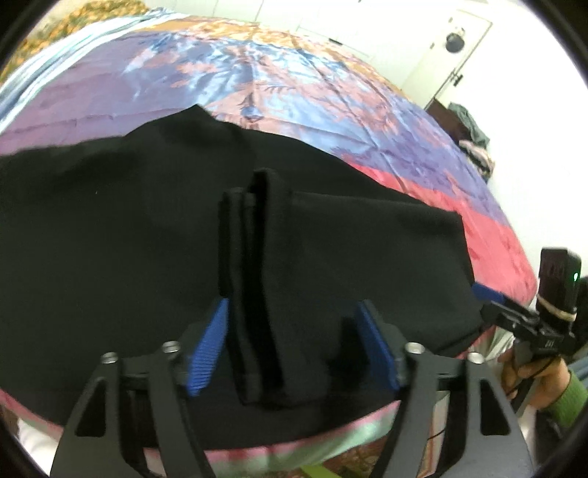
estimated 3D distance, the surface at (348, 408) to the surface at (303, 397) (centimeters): 3.4
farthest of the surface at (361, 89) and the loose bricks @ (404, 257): Not visible
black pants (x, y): (110, 257)
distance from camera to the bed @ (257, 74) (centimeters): 32.4
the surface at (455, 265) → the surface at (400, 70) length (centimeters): 318.8
